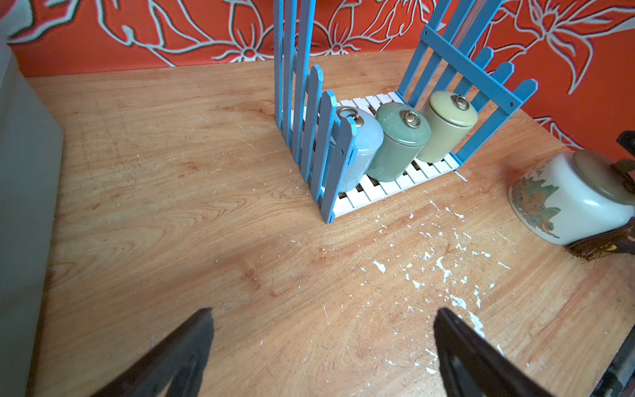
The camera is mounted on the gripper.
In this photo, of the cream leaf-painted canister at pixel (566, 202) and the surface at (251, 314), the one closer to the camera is the surface at (251, 314).
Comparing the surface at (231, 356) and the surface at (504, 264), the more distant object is the surface at (504, 264).
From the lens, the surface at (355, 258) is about 29.9 centimeters away.
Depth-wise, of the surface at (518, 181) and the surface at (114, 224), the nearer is the surface at (114, 224).
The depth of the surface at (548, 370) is 27.0 centimeters.
